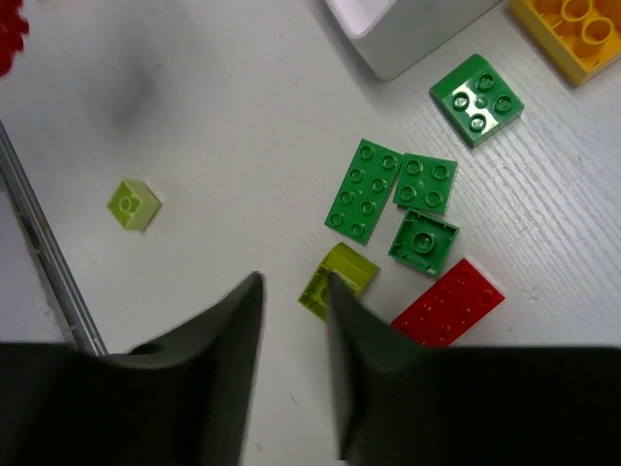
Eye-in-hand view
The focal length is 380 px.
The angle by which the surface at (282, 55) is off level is 0°.
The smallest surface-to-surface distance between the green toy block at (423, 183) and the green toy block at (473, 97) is 12 mm.
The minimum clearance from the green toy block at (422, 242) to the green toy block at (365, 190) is 16 mm.
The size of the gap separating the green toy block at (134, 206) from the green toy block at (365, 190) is 154 mm.
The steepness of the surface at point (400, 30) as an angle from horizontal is 87°.
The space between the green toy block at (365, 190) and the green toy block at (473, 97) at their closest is 35 mm.
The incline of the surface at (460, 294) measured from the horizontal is 2°.
